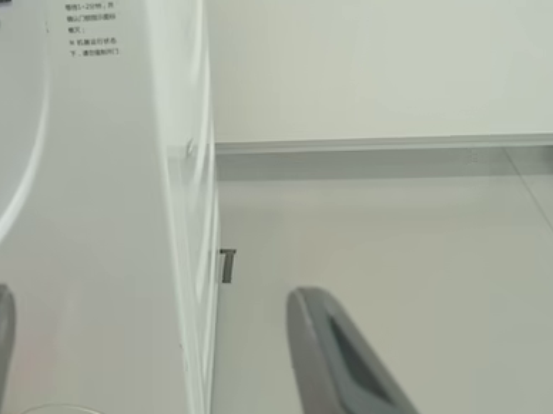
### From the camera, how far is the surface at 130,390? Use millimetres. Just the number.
510

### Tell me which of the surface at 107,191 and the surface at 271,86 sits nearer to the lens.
surface at 107,191

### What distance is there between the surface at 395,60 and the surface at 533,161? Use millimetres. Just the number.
301

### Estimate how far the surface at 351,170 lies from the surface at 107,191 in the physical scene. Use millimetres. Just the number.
771

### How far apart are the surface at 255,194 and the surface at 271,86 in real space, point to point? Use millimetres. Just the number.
172

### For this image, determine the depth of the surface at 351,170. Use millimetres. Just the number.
1172

